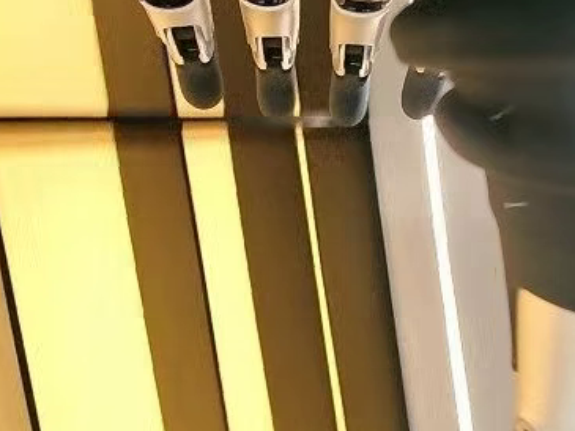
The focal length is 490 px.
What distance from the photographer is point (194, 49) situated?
15.0 cm

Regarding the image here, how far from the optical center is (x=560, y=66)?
1.89 inches

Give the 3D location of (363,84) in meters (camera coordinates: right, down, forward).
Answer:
(0.027, -0.047, 0.174)

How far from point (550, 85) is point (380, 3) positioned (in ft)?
0.342

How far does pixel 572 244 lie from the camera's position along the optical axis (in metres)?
0.059

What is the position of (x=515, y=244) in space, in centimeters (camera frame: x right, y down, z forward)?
(2.9, 0.4, 6.2)

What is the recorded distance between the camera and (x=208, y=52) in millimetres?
154

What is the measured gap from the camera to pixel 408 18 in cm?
6.2

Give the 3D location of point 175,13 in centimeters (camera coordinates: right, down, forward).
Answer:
(-3.0, -5.5, 13.6)

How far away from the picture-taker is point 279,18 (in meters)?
0.151

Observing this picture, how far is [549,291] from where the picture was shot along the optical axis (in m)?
0.065

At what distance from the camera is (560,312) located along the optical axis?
0.066m

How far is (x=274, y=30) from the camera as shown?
15.5 centimetres
